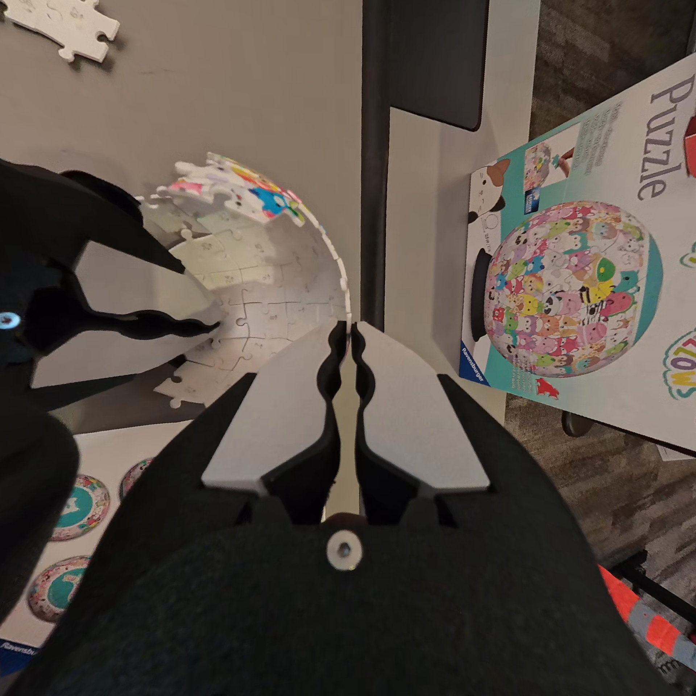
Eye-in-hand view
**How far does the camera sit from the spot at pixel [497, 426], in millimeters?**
Around 77 mm.

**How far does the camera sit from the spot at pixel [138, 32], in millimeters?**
Around 164 mm.

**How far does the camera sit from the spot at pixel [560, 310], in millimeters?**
Around 202 mm.

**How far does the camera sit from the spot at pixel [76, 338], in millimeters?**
Around 112 mm.

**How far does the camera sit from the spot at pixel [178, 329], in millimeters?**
Around 157 mm.

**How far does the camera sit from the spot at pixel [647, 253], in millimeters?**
Around 158 mm.

